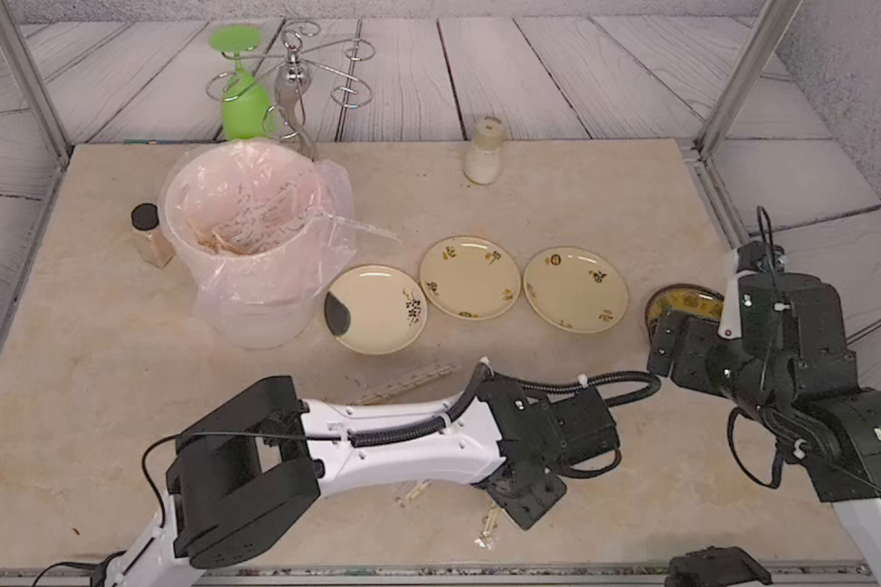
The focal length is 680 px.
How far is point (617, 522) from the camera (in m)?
0.82
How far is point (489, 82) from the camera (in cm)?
117.7
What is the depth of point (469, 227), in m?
1.12
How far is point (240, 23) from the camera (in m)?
1.10
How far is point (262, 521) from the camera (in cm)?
45.7
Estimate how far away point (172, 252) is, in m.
0.81
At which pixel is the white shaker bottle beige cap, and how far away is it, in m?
(485, 165), 1.170 m
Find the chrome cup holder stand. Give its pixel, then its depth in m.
(296, 62), 0.925 m
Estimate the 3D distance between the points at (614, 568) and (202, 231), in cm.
65.6
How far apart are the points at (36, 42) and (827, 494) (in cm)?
114.0
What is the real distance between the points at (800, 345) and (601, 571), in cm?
46.1
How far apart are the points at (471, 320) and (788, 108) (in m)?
0.58
